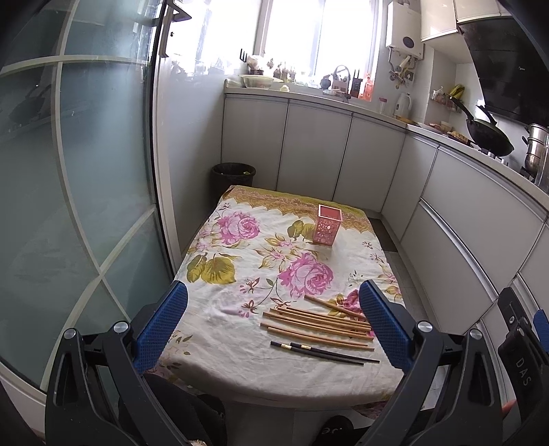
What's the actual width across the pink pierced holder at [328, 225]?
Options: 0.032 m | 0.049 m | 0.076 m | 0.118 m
0.076 m

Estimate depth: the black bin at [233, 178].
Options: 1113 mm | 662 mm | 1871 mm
1113 mm

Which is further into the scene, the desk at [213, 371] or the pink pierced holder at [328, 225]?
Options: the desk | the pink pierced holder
the pink pierced holder

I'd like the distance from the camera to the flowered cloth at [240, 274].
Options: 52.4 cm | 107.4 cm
52.4 cm

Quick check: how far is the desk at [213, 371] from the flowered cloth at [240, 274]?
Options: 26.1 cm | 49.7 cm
26.1 cm

